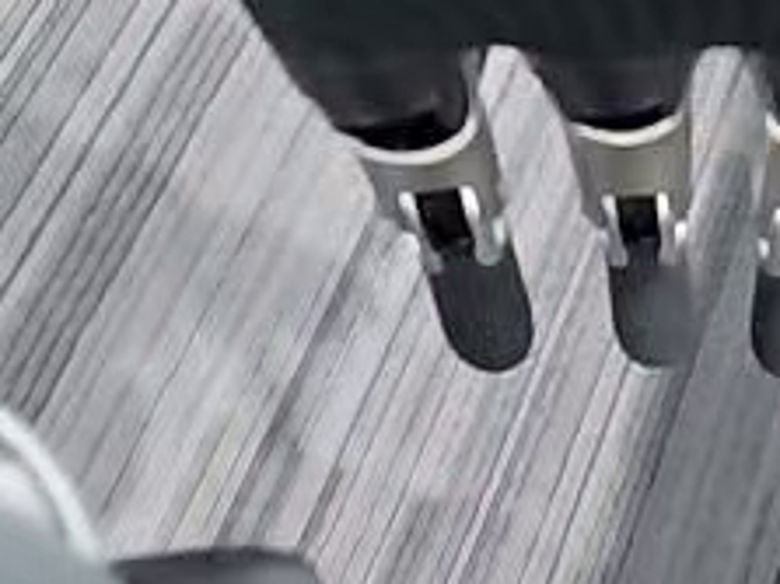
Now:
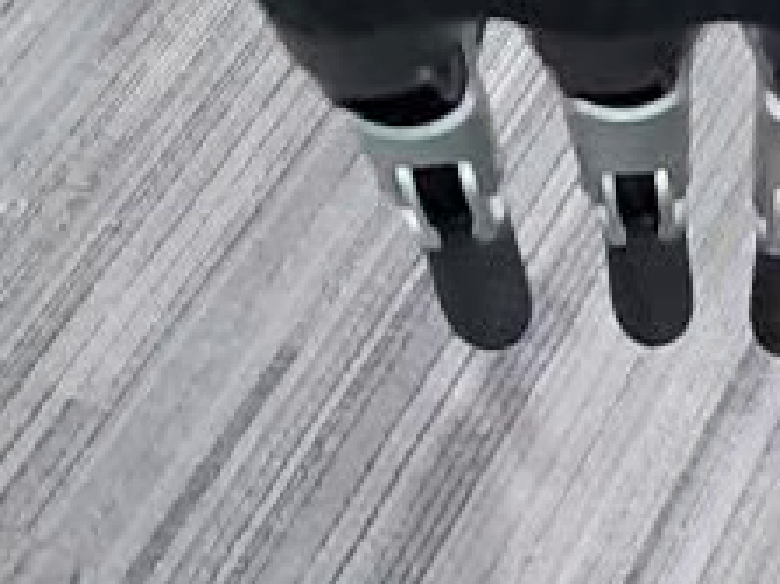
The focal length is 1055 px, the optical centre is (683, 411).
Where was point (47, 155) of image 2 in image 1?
out of view
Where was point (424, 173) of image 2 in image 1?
on the gripper
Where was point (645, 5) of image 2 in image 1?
on the gripper
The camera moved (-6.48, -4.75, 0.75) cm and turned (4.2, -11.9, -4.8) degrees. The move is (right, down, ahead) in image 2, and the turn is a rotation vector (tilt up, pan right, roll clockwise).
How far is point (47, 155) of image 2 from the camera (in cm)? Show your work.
In image 1: out of view, so can't triangulate
Estimated depth ≈ 53.7 cm
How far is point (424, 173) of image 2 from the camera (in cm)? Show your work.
In image 1: it moves with the camera, so can't triangulate
Estimated depth ≈ 14.3 cm
